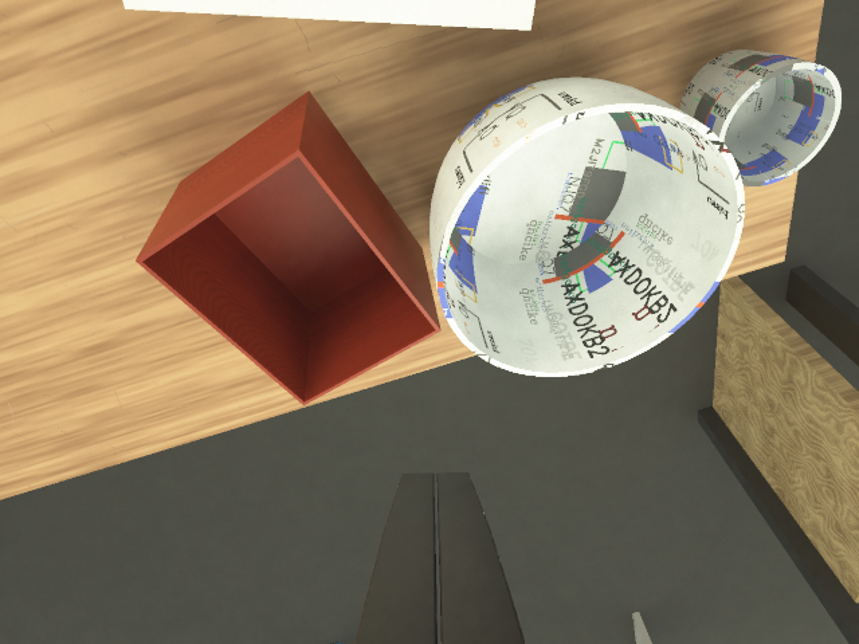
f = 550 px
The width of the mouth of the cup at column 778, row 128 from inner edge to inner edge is 2.1 in.
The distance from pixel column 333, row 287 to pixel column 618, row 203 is 6.9 in.
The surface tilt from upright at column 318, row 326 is 0°.
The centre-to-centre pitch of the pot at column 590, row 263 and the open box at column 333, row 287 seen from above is 5.0 in.
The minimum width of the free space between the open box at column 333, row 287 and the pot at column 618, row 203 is 0.3 in.
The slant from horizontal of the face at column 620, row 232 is 69°.
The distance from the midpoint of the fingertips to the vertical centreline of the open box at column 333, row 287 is 2.1 in.
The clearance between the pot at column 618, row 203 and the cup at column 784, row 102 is 0.5 in.
